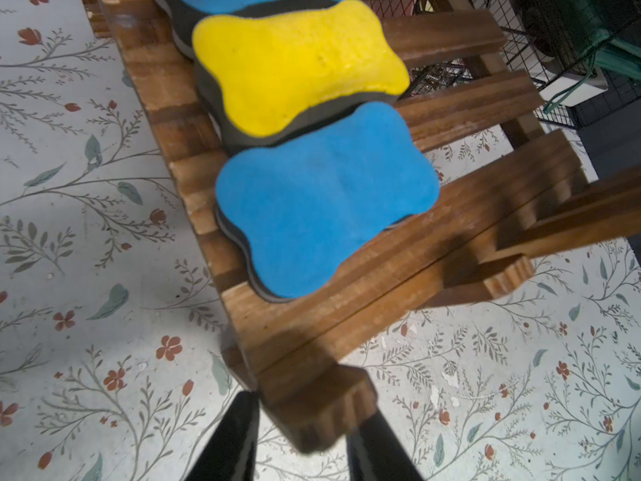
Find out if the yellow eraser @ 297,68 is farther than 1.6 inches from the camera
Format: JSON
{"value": true}
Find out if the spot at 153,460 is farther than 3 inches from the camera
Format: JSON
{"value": true}
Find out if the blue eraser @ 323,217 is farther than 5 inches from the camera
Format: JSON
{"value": false}
